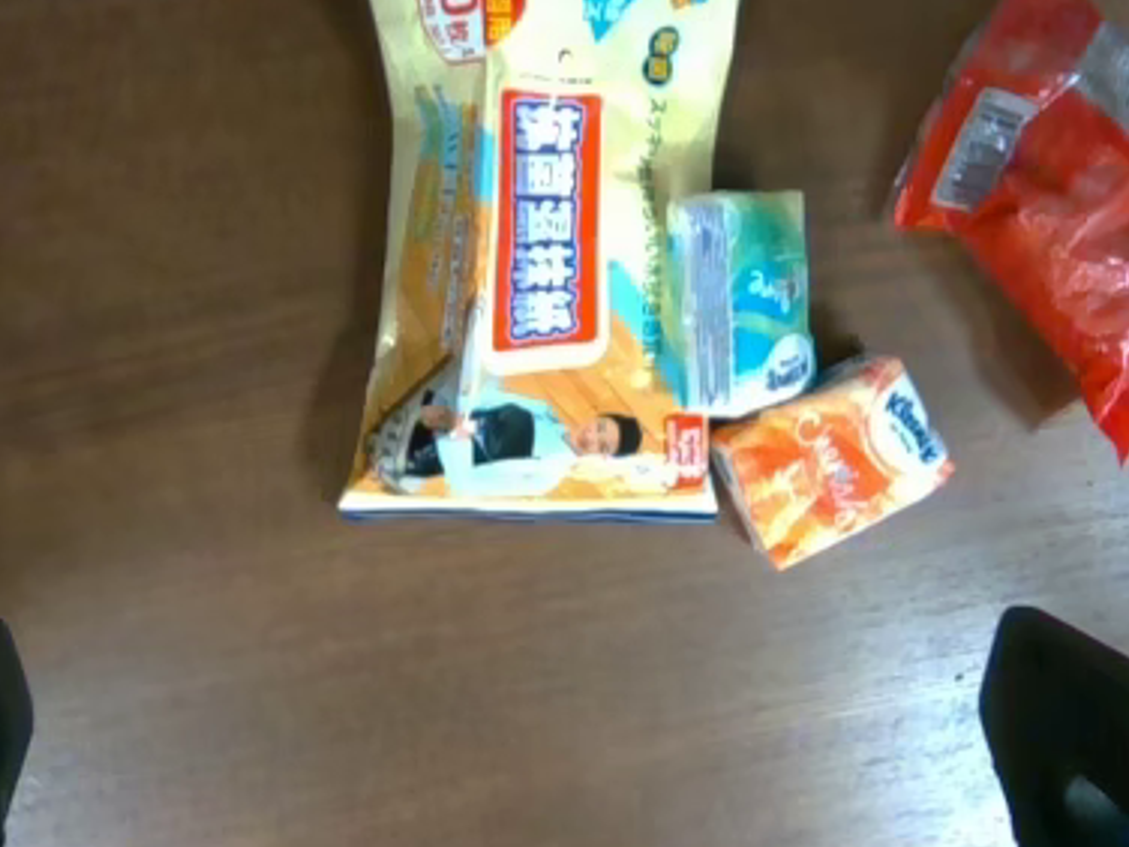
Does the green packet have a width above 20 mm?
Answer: yes
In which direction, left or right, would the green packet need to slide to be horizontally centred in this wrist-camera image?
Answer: left
